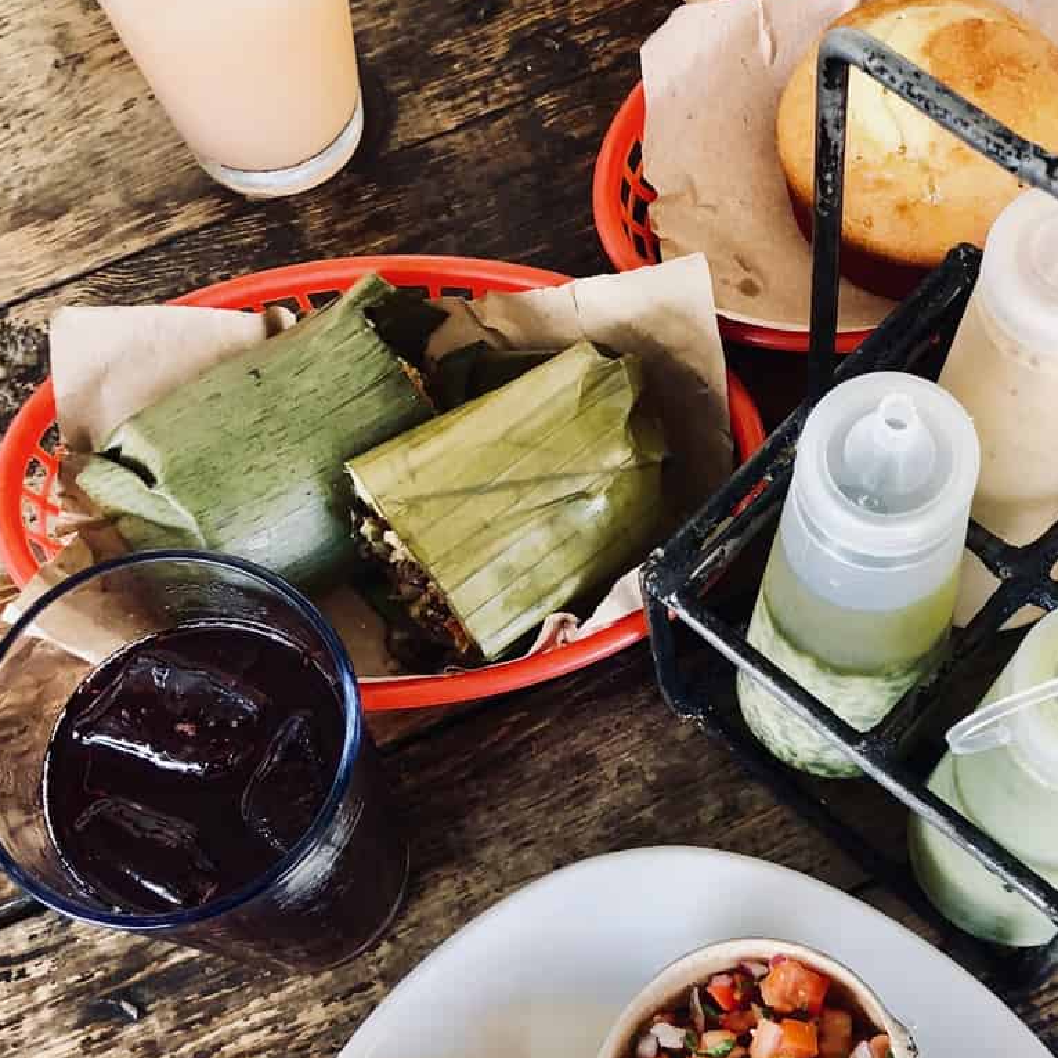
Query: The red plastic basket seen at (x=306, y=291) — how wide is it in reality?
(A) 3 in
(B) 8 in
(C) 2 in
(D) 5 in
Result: (D)
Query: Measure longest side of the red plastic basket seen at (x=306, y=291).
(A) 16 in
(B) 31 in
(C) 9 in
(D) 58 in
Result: (C)
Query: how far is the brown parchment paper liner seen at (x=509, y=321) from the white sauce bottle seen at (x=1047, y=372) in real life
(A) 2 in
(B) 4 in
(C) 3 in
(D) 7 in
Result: (D)
